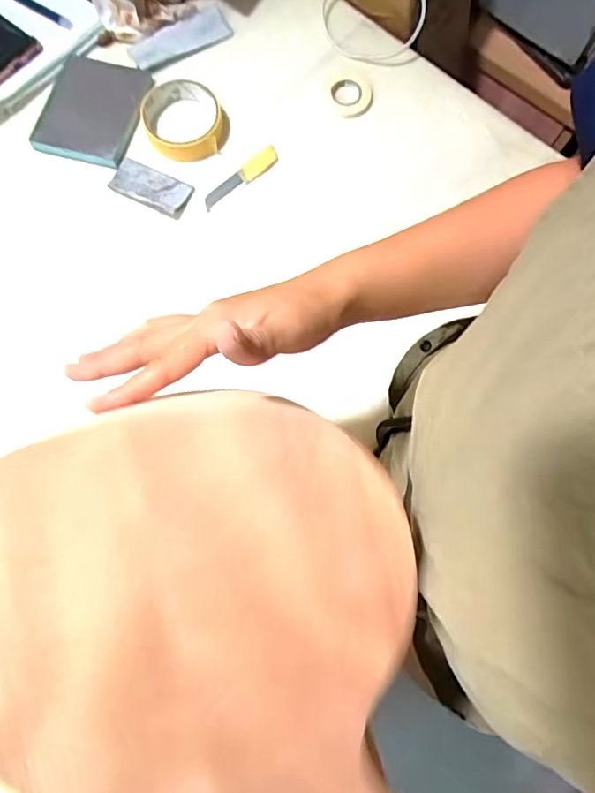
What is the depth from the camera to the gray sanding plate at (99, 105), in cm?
54.8
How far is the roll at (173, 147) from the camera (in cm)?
54.1
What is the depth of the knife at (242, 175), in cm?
54.4
